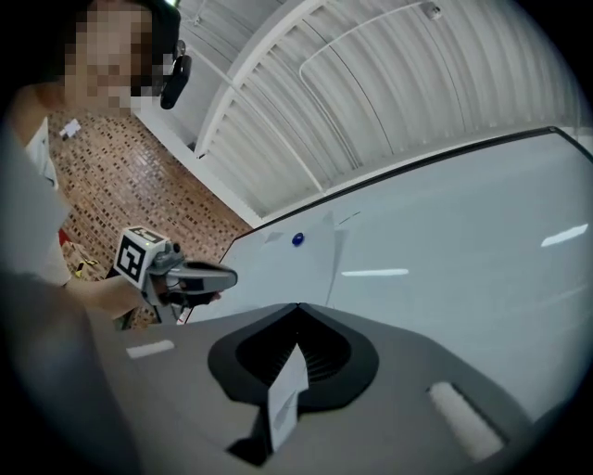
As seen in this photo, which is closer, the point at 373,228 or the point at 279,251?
the point at 373,228

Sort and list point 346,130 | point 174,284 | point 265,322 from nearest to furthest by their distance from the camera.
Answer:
point 265,322, point 174,284, point 346,130

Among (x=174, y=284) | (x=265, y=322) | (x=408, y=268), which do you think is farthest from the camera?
(x=174, y=284)

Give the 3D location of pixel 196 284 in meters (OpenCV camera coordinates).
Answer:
(-0.146, 0.071, 0.173)

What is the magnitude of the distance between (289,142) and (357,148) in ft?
2.34

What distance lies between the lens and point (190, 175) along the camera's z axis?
1.71 metres

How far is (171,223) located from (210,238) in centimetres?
59.0

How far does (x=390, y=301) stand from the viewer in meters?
0.11

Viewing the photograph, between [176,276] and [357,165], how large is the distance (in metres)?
1.60

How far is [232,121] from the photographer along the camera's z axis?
1335 mm

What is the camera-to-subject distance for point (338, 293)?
154 mm

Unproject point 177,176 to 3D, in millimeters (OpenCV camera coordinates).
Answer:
(-1729, -849, 1576)

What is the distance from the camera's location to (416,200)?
0.487 ft

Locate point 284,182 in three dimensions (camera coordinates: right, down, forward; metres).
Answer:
(-0.170, -0.749, 1.901)

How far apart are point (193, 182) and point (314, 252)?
7.653 feet

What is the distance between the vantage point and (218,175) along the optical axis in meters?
2.04

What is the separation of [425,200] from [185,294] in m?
0.37

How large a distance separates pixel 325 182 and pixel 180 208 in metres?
1.98

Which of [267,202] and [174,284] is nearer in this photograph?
[174,284]

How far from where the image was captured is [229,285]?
196 mm

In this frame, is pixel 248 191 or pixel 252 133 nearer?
pixel 252 133

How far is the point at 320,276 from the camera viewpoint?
191 millimetres

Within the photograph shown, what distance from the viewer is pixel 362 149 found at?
1.14 m
